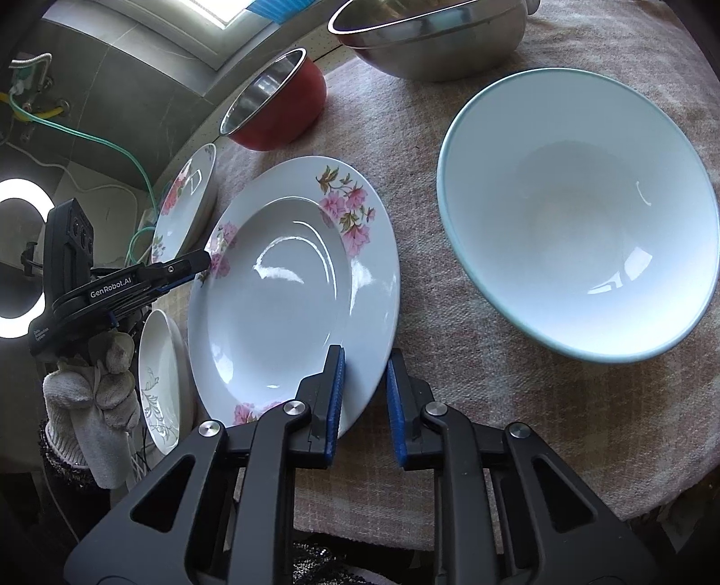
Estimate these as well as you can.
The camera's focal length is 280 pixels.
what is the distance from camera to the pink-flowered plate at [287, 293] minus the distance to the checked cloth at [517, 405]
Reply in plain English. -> 7.4 centimeters, approximately.
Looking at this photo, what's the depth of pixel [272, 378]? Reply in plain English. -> About 16.8 centimeters.
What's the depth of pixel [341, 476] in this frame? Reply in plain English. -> It's 14.0 centimeters away.
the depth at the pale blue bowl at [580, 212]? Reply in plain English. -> About 8.9 centimeters from the camera.
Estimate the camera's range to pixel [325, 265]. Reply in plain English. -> That's 16.3 centimeters.
